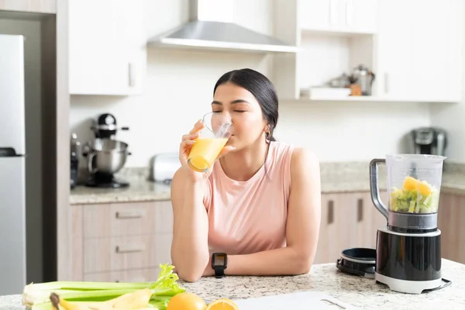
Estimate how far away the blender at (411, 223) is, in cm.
153.7
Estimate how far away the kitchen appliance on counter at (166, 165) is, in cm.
370.9
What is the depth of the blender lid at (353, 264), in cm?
170.4
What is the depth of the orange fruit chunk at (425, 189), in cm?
152.5
